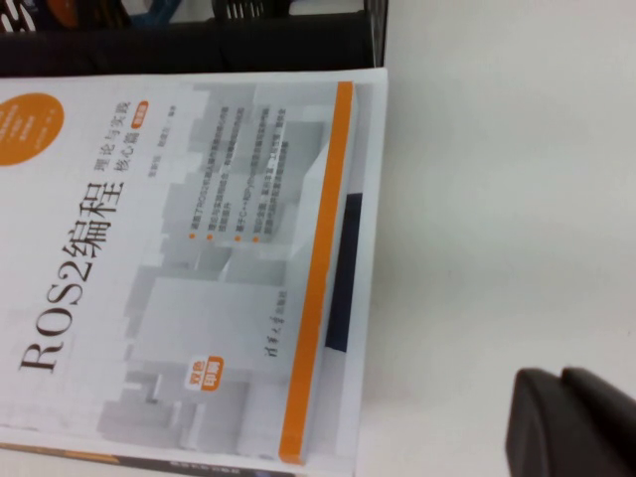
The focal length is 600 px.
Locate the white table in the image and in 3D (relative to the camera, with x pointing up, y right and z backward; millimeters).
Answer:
(497, 198), at (32, 106, -355)

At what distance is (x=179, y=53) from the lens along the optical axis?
338 millimetres

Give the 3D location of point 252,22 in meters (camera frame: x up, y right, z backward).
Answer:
(0.121, -0.033, -0.318)

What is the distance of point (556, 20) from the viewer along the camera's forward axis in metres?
0.413

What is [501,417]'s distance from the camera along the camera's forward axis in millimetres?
298

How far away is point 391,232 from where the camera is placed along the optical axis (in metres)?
0.354

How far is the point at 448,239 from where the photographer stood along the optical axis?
0.347 meters

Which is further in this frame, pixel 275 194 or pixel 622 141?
pixel 622 141

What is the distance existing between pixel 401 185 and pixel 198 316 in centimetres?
16.8

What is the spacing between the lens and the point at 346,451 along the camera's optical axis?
0.755 ft

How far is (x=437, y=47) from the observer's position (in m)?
0.416

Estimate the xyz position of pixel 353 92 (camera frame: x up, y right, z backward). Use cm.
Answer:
(7.9, 1.8, -30.0)

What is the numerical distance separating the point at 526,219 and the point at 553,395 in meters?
0.262

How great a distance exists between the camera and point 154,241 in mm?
275

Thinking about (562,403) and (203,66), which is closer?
(562,403)

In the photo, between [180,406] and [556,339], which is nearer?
[180,406]

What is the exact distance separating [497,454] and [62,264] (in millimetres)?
222

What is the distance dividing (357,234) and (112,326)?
0.376ft
